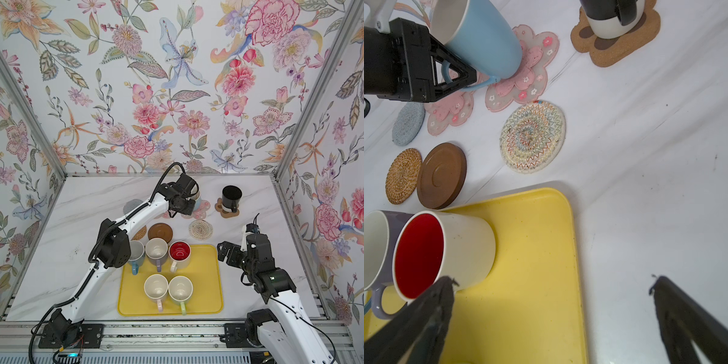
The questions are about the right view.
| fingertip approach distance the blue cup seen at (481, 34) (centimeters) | 22.9 |
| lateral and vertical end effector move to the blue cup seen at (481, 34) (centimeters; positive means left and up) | 7.9, 11.6 |
